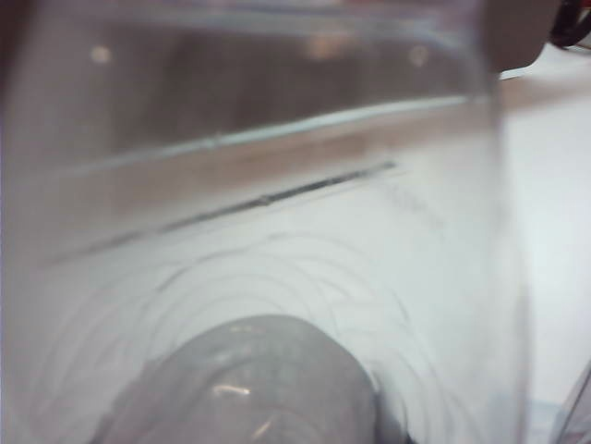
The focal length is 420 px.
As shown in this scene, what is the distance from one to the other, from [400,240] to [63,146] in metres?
0.341

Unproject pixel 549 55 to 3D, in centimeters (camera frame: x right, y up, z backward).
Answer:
(51.6, 35.2, -88.1)

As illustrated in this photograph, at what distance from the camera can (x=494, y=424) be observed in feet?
0.787

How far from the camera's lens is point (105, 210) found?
15.35 inches

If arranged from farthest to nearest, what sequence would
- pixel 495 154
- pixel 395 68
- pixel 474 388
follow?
pixel 395 68
pixel 495 154
pixel 474 388

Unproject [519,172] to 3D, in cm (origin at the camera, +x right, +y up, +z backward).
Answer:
(24.3, 5.7, -47.3)

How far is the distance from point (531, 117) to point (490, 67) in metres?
0.106

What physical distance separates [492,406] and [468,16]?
1.733 ft

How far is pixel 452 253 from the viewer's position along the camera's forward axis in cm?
36.2

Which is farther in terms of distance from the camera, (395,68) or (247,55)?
(395,68)

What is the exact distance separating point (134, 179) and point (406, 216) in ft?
0.910

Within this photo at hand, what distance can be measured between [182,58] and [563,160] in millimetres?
464

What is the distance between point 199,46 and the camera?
49.7 centimetres

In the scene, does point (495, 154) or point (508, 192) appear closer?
point (508, 192)

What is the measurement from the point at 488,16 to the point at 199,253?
513 millimetres

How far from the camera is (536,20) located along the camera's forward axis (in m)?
0.633

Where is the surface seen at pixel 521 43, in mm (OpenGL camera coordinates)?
(335, 277, -647)

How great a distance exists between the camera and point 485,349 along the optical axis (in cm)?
28.0

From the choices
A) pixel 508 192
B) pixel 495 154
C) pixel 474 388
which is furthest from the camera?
pixel 495 154

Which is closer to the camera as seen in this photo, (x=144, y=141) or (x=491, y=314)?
(x=491, y=314)

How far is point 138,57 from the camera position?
465mm

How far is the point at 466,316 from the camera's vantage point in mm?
303

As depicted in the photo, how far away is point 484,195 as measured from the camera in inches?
17.06
